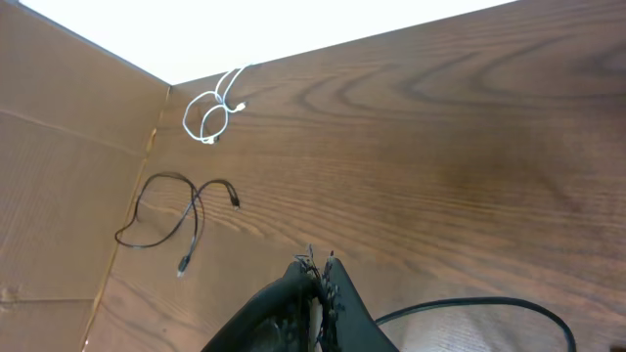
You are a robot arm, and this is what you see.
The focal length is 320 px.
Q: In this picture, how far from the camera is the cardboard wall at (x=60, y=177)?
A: ~72.0 centimeters
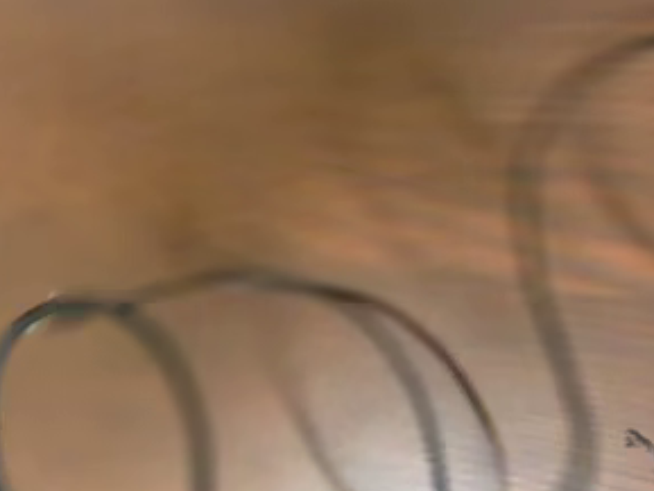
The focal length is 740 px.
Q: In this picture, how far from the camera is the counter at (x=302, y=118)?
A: ~41.3 centimeters
